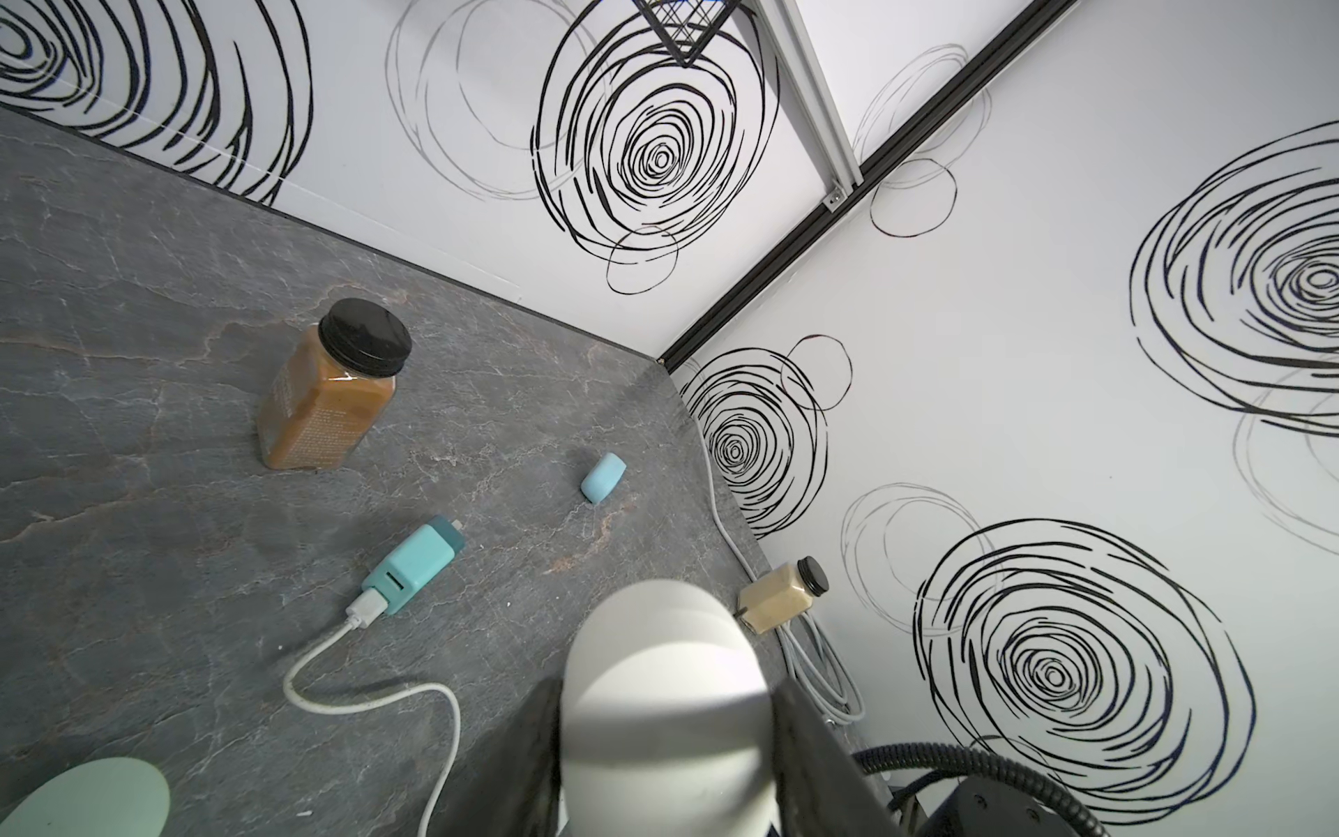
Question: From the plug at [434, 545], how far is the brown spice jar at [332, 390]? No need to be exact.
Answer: The 3D distance between the plug at [434, 545] and the brown spice jar at [332, 390] comes to 99 millimeters.

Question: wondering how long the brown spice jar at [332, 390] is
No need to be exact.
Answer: At its longest, the brown spice jar at [332, 390] measures roughly 110 millimeters.

